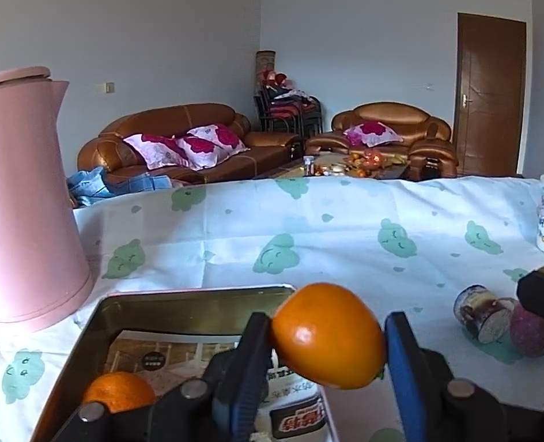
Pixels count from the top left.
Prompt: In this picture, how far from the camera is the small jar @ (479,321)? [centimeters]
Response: The z-distance from the camera to the small jar @ (479,321) is 22.0 cm.

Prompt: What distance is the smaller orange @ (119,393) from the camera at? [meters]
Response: From the lens, the smaller orange @ (119,393) is about 0.161 m away.

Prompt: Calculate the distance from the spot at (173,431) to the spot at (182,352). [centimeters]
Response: The segment joining the spot at (173,431) and the spot at (182,352) has a length of 19.5 cm.

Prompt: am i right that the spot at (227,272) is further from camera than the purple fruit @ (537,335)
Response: Yes

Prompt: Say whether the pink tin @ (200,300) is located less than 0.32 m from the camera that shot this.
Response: Yes

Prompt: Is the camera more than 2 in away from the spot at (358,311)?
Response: Yes

